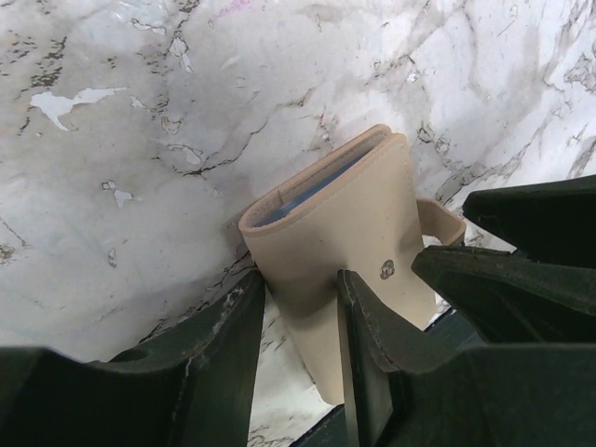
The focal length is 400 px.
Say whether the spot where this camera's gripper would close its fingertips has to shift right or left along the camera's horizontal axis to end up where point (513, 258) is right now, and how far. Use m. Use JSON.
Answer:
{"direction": "right", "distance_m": 0.069}

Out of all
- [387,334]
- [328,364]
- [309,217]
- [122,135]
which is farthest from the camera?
[328,364]

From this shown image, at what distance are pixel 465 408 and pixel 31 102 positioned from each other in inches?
4.30

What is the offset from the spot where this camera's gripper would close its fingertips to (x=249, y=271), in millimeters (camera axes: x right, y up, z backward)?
(-20, 3, -1)

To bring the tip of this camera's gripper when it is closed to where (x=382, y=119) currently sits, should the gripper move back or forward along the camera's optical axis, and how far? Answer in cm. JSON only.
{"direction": "forward", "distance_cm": 1.8}

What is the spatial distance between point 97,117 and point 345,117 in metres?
0.087

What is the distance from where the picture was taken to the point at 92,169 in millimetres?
109

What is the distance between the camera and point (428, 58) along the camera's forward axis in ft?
0.569

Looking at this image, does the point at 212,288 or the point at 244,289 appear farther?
the point at 212,288

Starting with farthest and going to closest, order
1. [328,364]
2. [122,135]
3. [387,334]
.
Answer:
[328,364] > [122,135] > [387,334]

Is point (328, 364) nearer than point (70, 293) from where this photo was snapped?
No

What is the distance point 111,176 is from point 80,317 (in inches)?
1.65

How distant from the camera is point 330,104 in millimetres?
149

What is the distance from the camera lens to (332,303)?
6.11 inches

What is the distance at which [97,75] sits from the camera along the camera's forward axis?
0.103 metres

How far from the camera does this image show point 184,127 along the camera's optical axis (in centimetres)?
12.0

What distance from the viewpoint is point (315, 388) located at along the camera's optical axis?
19.6cm

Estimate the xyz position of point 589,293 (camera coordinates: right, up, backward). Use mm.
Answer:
(76, -18, -99)

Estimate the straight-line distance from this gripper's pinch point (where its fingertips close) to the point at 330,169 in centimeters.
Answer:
4.3

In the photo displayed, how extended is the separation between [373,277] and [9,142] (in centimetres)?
12.5

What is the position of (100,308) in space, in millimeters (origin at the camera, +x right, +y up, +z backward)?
(-58, -25, -122)

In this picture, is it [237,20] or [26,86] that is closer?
[26,86]

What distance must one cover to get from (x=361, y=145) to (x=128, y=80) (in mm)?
88

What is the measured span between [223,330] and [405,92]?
13.0 cm

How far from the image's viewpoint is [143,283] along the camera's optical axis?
12.7 centimetres

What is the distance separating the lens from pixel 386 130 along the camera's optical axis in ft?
0.545

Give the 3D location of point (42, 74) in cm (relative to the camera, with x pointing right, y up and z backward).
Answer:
(-5.9, 3.5, -9.7)
